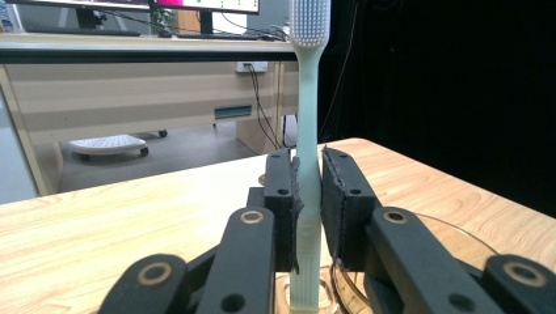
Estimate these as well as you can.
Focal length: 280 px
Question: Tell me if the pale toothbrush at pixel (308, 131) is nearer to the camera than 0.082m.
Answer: no

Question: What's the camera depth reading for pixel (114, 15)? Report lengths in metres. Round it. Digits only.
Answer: 1.52

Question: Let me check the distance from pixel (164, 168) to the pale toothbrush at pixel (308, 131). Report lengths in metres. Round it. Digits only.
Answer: 1.79

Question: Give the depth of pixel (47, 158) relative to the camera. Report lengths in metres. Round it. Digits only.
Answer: 1.38

